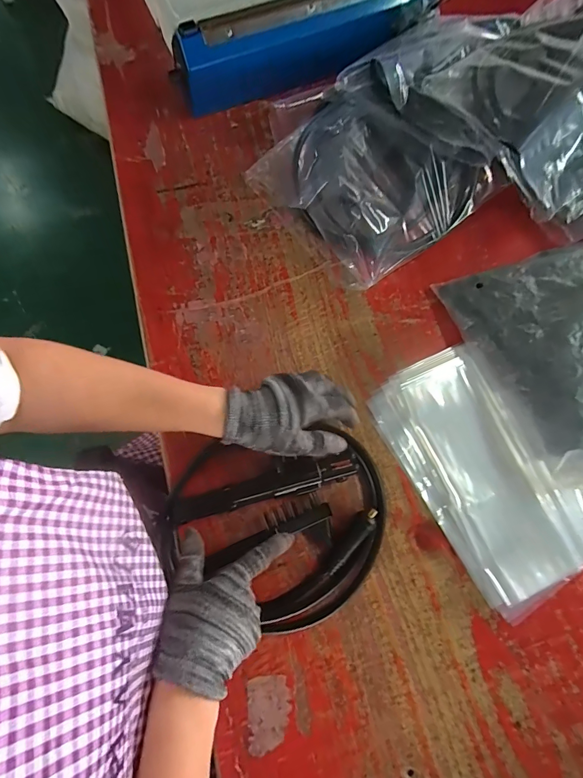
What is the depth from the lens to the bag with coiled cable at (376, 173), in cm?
50.3
